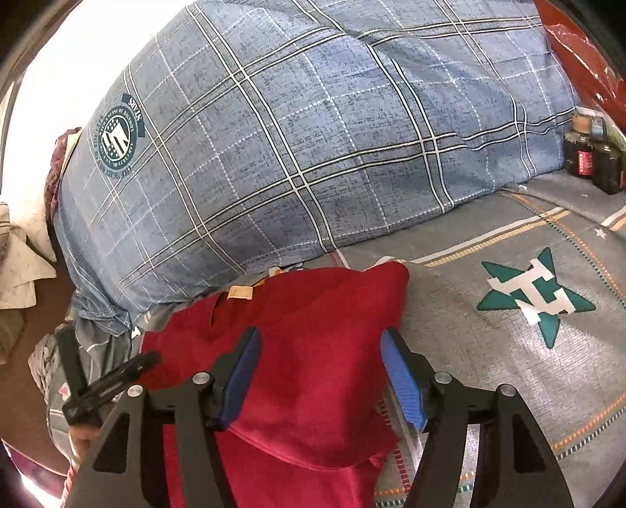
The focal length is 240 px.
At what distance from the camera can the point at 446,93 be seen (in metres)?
0.172

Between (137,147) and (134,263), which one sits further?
(134,263)

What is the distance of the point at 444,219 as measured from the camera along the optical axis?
242mm

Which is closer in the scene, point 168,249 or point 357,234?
point 357,234

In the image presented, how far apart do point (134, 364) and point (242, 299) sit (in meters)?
0.170

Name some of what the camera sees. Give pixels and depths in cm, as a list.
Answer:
- grey bed sheet [509, 371]: 11.0 cm
- big blue plaid pillow [313, 137]: 23.3 cm

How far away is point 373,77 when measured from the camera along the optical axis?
182 millimetres

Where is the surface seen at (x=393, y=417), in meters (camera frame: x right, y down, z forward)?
(0.052, 0.103, 0.136)

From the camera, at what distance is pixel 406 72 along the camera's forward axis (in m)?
0.169

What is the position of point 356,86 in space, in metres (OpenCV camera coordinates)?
(0.040, -0.187, 0.194)

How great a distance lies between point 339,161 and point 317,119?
5.3 cm

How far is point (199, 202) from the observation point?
29.0 centimetres

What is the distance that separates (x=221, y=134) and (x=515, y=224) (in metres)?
0.344

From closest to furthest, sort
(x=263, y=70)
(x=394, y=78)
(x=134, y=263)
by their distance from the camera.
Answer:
(x=394, y=78), (x=263, y=70), (x=134, y=263)

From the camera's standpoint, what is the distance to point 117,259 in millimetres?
365

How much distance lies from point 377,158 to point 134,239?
1.346 feet

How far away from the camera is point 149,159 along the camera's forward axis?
0.875 ft

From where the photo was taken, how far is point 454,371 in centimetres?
13.3
